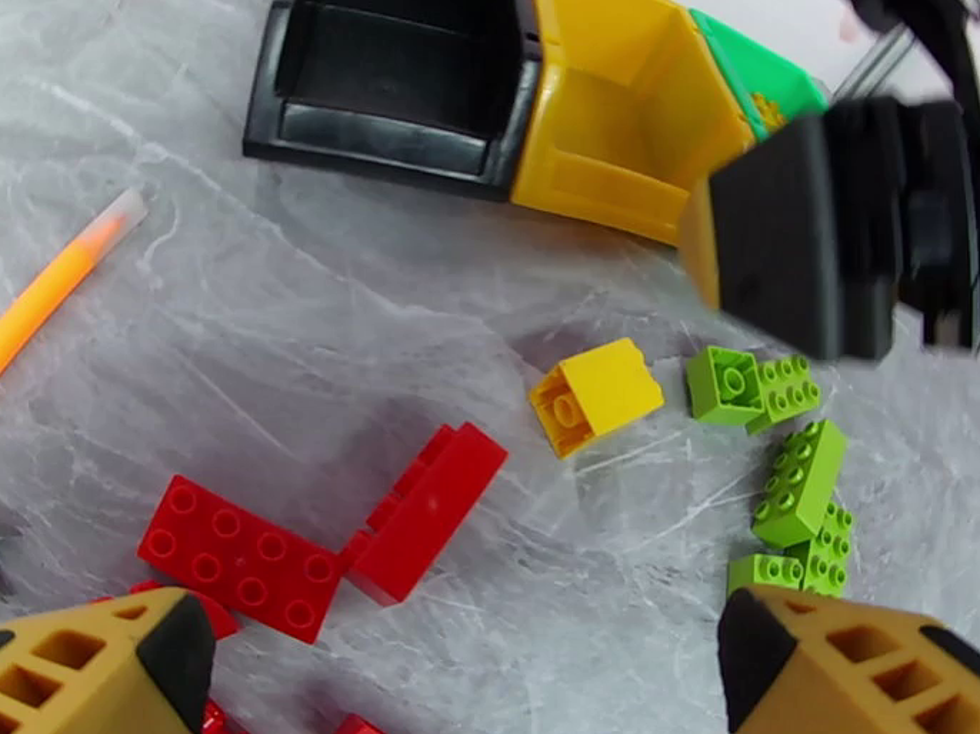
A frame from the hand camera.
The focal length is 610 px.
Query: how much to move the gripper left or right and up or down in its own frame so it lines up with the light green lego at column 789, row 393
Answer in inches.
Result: Right 6.5 in, down 2.8 in.
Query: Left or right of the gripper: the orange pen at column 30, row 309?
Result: Left.
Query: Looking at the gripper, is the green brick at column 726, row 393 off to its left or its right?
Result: Right.
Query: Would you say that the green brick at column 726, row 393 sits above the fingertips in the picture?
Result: Yes.
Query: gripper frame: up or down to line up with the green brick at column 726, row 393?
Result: Down.
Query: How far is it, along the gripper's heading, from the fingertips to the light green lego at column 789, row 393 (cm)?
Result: 17.3 cm.
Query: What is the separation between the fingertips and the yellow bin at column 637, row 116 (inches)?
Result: 14.3 in.
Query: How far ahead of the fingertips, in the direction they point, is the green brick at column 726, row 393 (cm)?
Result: 16.3 cm.
